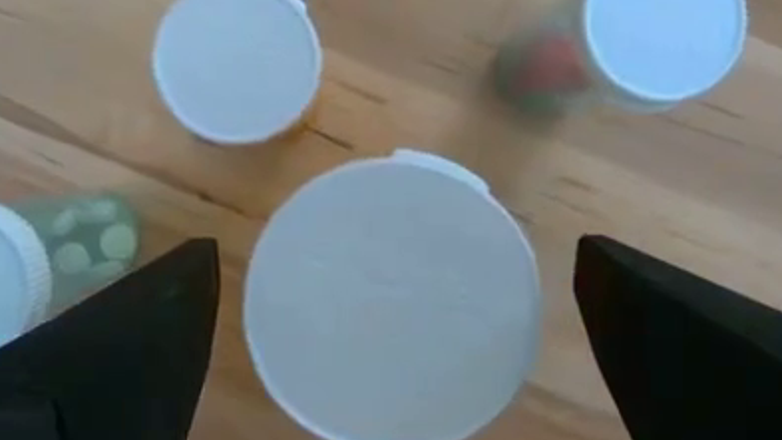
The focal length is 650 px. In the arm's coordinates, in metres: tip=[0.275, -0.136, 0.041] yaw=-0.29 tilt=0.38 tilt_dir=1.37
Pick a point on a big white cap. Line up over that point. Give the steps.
Big white cap: pixel (418, 387)
Going straight down, the gripper lands at: (395, 231)
Error right in the image: about 0.000 m
Error up in the image: about -0.014 m
Image right, in the arm's axes = (cos(yaw), sin(yaw)) = (cos(-0.29), sin(-0.29)) = (0.958, -0.286)
Image up, in the arm's axes = (-sin(yaw), cos(yaw)) = (0.286, 0.958)
Move = error right * image right + error up * image up = 0.000 * (0.958, -0.286) + (-0.014) * (0.286, 0.958) = (-0.004, -0.013) m
Goal = tip + move = (0.275, -0.136) + (-0.004, -0.013) = (0.271, -0.149) m
Distance to move = sqrt((-0.004)^2 + (-0.013)^2) = 0.014 m
Lined up before moving (within 0.02 m)? 0.014 < 0.02, so yes
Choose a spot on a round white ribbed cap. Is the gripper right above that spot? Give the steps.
Round white ribbed cap: pixel (665, 10)
Going straight down, the gripper lands at: (395, 231)
Error right in the image: about 0.039 m
Error up in the image: about 0.040 m
Image right, in the arm's axes = (cos(yaw), sin(yaw)) = (cos(-0.29), sin(-0.29)) = (0.958, -0.286)
Image up, in the arm's axes = (-sin(yaw), cos(yaw)) = (0.286, 0.958)
Move = error right * image right + error up * image up = 0.039 * (0.958, -0.286) + 0.040 * (0.286, 0.958) = (0.049, 0.027) m
Goal = tip + move = (0.275, -0.136) + (0.049, 0.027) = (0.324, -0.109) m
Distance to move = sqrt(0.049^2 + 0.027^2) = 0.056 m
Lined up (within 0.02 m)? 0.056 >= 0.02, so no
